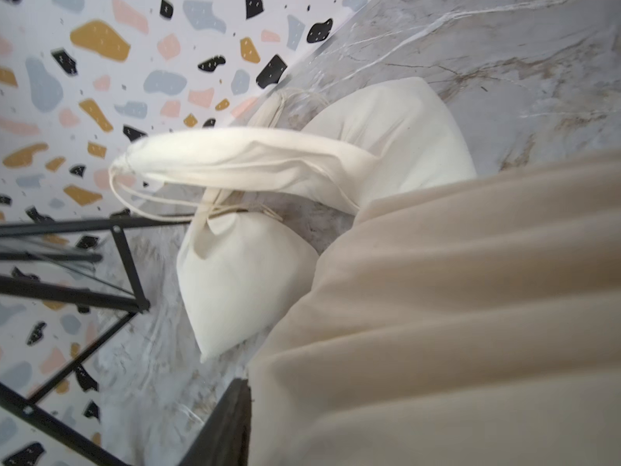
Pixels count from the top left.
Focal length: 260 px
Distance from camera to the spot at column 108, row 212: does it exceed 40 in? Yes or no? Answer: No.
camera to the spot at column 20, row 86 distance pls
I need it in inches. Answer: It's roughly 12.1 in from the lens.
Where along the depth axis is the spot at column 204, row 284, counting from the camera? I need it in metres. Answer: About 0.220 m from the camera.
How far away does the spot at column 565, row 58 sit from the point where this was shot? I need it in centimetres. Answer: Around 28.4 cm.
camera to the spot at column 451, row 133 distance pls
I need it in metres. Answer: It's 0.234 m away.
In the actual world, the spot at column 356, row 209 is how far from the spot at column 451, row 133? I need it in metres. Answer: Roughly 0.103 m in a straight line.
